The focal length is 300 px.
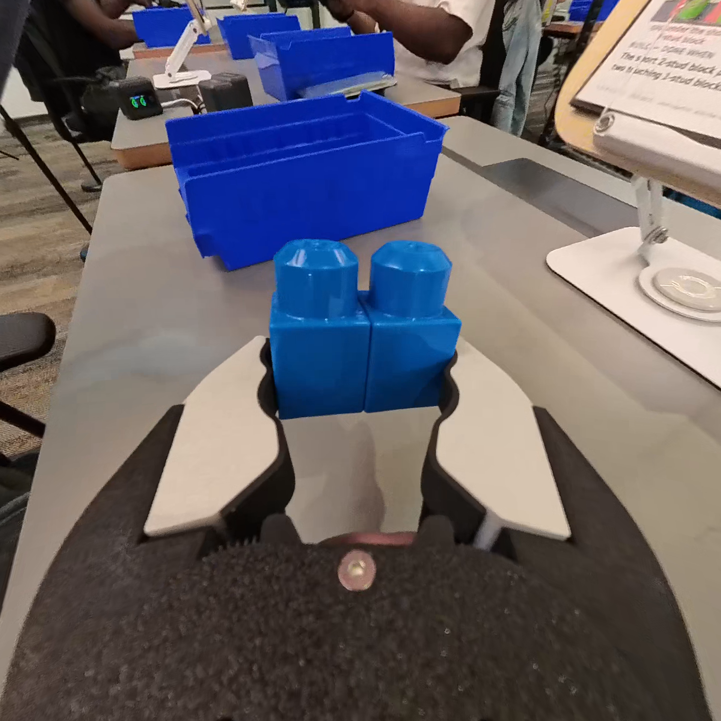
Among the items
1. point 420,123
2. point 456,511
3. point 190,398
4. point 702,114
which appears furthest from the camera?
point 420,123

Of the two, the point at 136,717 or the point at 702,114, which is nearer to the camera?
the point at 136,717

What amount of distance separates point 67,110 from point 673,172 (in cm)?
256.4

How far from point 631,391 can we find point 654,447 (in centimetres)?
4.7

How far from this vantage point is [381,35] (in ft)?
2.243

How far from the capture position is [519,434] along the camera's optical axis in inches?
3.11

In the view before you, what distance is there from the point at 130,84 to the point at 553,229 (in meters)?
0.863

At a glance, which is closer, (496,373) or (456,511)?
(456,511)

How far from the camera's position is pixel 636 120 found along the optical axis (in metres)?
0.212

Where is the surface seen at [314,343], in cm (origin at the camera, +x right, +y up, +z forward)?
(-1.5, 0.5, 9.6)

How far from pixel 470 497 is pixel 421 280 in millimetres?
63

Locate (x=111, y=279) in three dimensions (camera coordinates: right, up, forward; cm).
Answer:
(-28.3, 9.2, 34.4)

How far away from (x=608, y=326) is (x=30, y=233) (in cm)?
287.8

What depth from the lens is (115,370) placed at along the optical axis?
0.862ft

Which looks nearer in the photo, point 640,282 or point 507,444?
point 507,444

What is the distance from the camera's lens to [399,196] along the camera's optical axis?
37.1cm

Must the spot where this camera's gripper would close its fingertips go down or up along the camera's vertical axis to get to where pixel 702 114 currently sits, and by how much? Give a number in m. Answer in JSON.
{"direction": "up", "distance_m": 0.150}

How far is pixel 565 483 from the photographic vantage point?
67mm

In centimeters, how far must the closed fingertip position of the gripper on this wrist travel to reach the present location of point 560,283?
28.6

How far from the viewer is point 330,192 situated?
32.7 centimetres

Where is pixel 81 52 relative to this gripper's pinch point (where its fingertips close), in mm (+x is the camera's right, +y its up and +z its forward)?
(-1335, 1465, 1304)

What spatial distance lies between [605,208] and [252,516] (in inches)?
21.99

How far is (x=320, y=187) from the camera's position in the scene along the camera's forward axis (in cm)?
31.7

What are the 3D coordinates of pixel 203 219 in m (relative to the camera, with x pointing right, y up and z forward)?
(-0.151, 0.136, 0.291)

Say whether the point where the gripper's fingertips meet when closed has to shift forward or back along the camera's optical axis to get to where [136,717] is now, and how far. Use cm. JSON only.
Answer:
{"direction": "back", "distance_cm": 10.7}

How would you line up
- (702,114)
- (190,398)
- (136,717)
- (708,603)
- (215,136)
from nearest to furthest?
(136,717) → (190,398) → (708,603) → (702,114) → (215,136)

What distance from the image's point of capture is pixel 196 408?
0.087 meters
